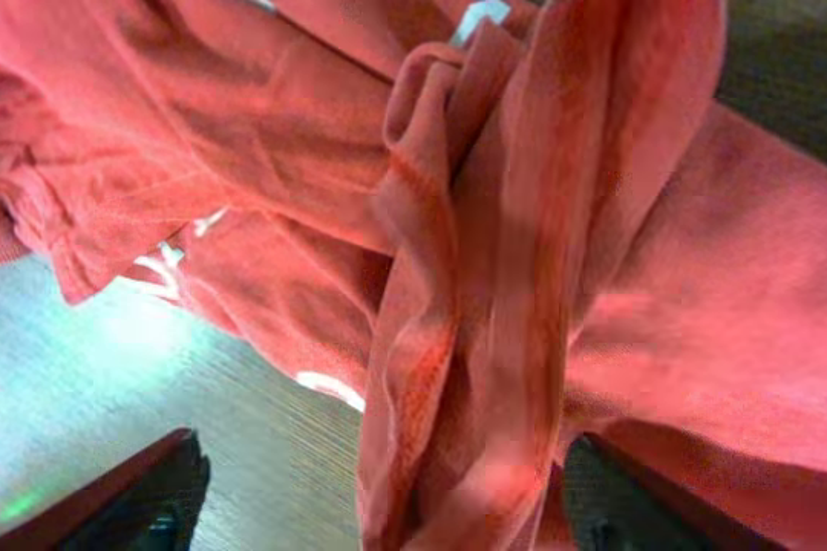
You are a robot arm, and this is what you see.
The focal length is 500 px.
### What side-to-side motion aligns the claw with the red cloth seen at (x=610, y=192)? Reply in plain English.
Taken left-right from the claw, the red cloth seen at (x=610, y=192) is located 5.0 cm to the right.

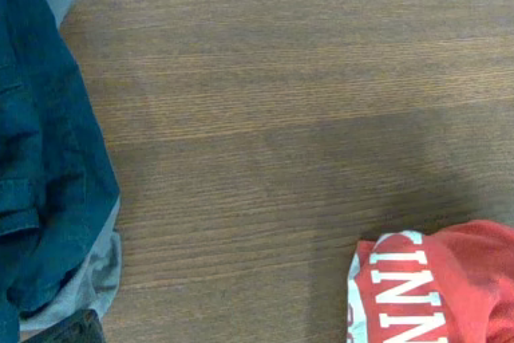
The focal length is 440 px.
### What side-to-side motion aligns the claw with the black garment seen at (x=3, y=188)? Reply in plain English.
Taken left-right from the claw, the black garment seen at (x=3, y=188) is located 16.7 cm to the left.

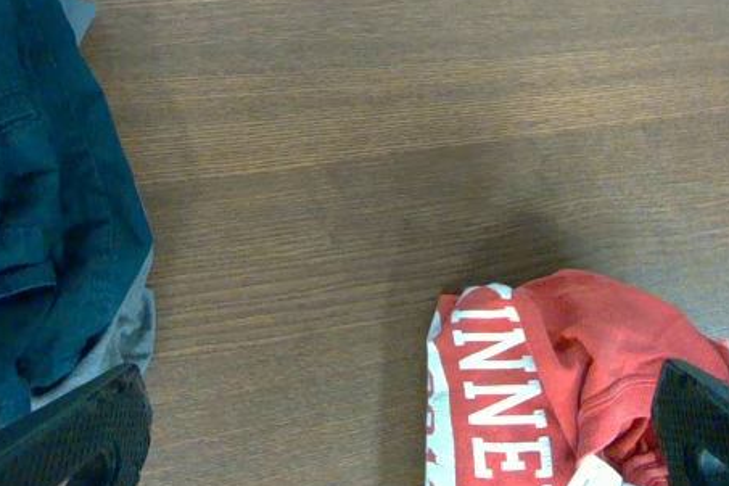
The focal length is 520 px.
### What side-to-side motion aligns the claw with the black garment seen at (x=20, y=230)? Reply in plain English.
Taken left-right from the claw, the black garment seen at (x=20, y=230) is located 17.2 cm to the left.

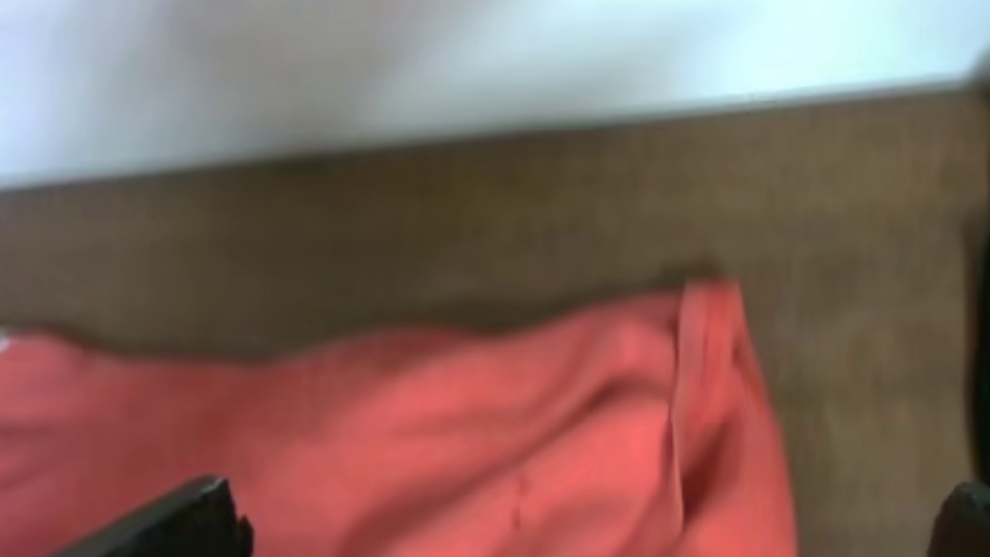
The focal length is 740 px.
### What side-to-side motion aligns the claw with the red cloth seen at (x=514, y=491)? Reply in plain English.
Taken left-right from the claw, the red cloth seen at (x=514, y=491) is located 2.3 cm to the left.

